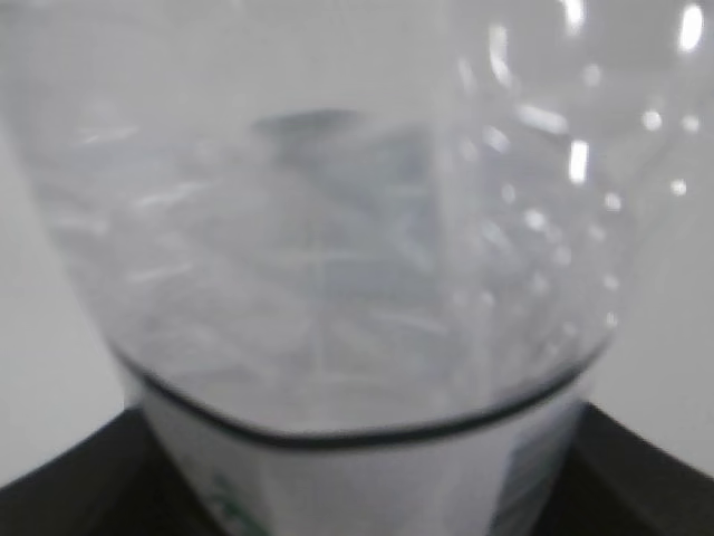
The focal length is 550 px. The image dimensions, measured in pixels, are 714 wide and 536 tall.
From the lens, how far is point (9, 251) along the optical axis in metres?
0.322

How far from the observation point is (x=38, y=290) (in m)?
0.341

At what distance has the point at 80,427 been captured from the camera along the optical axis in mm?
361

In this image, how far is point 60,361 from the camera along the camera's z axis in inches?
13.87

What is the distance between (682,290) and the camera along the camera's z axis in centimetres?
32.3

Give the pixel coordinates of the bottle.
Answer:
(334, 280)

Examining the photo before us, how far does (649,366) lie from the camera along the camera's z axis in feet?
1.027

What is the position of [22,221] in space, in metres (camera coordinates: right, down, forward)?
(-0.206, -0.016, 0.337)

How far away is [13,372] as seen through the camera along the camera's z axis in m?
0.309

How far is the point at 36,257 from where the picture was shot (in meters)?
0.344
